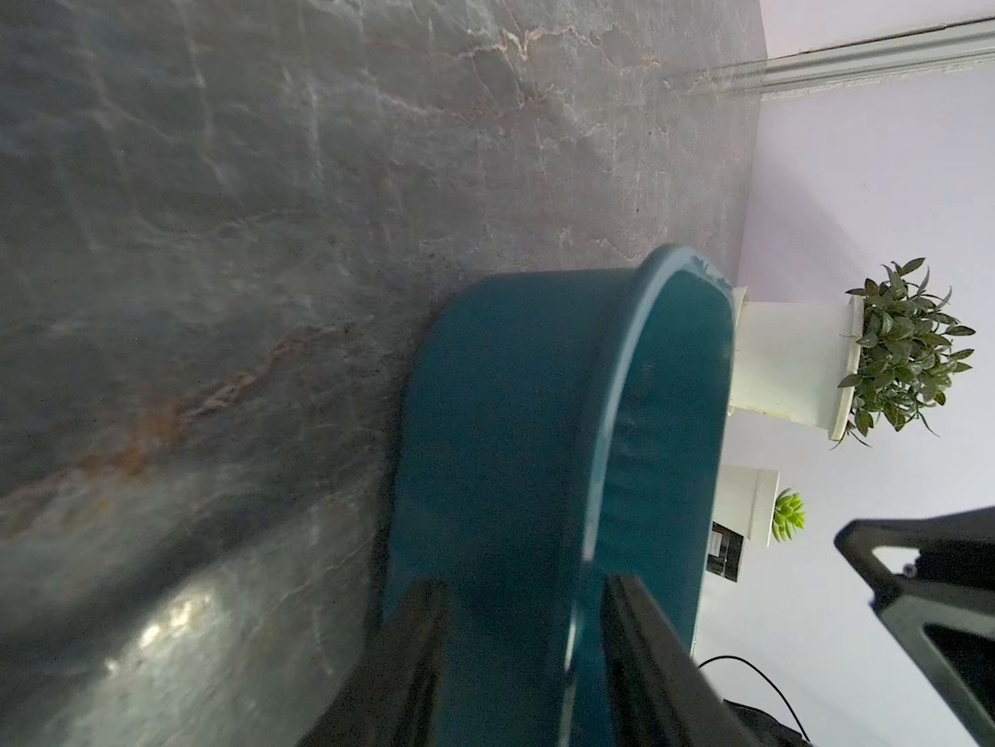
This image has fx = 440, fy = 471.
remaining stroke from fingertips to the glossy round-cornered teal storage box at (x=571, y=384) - 0.02 metres
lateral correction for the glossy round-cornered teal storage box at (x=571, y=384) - Right
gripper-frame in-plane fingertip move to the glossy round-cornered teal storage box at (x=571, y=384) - Right: 0.01 metres / up: 0.04 metres
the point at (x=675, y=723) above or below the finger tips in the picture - Below
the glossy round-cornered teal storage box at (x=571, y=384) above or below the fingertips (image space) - Above
